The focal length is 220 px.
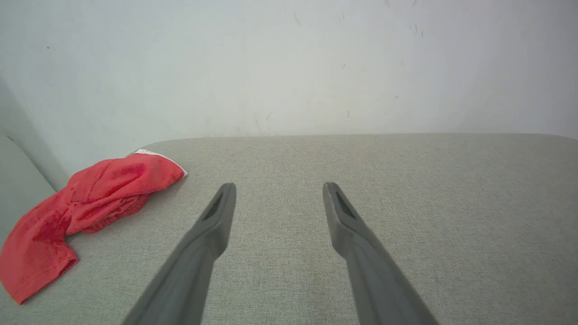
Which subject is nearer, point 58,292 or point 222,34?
point 58,292

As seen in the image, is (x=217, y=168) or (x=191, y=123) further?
(x=191, y=123)

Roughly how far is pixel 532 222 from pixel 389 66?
17.27 inches

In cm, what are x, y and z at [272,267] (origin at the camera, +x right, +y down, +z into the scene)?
(-1.5, 11.8, 23.4)

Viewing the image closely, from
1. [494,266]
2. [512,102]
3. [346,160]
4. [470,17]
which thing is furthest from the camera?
[512,102]

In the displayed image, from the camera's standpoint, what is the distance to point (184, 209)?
0.311 m

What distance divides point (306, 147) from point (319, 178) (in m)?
0.110

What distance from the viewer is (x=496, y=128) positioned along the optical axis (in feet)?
2.159

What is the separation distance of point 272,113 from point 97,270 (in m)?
0.503

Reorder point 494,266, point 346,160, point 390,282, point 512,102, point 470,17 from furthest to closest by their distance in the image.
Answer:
point 512,102 → point 470,17 → point 346,160 → point 494,266 → point 390,282

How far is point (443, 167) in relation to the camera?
0.363 meters

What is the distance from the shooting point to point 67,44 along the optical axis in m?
0.546

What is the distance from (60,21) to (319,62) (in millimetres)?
649

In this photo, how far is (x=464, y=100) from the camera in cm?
61.4

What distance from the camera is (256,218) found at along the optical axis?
28.5 centimetres

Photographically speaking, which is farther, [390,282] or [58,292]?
[58,292]

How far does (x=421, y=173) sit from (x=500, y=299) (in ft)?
0.608

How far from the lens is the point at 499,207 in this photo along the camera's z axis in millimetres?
283

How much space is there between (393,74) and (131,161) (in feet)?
1.985

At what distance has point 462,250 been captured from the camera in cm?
23.7

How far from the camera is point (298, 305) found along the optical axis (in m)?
0.207

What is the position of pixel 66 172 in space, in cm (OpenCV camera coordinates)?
(-79.3, 6.0, 77.2)

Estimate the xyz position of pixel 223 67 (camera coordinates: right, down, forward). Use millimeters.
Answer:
(-166, -227, 578)
